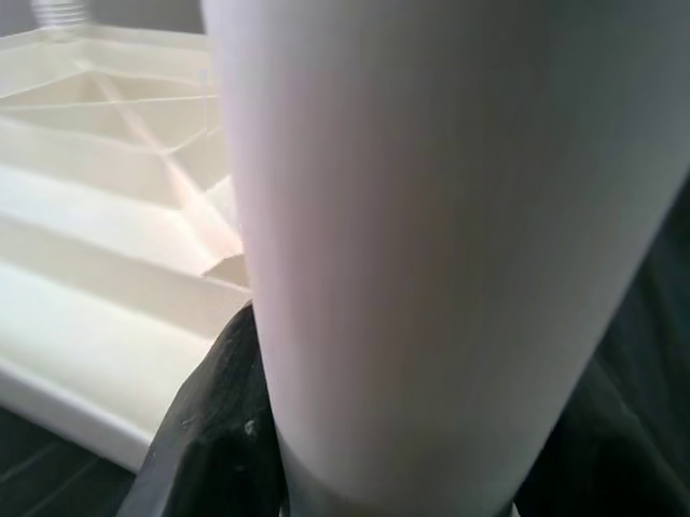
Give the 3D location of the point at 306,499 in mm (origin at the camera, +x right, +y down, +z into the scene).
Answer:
(-5, 35, 62)

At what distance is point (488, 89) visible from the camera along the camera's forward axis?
0.118ft

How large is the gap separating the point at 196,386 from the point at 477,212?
4.6 cm

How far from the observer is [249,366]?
63 mm

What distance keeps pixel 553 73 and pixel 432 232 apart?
17 millimetres

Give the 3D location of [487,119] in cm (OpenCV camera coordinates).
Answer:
(1.2, -1.2, 3.7)

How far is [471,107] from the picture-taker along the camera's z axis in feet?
0.120

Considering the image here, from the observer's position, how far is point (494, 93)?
0.118 feet

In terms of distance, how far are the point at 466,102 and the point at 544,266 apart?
0.063 feet

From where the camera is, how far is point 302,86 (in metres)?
0.040

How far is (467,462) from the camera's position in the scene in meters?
0.053

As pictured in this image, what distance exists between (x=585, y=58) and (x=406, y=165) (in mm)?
17

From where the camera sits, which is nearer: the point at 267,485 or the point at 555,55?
the point at 555,55

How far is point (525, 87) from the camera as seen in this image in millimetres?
36

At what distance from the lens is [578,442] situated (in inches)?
2.19

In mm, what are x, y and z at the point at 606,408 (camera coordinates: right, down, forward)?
(35, 20, 57)

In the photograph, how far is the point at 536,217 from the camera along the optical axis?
41mm

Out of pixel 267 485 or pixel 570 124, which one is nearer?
pixel 570 124

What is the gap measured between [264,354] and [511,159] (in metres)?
0.039
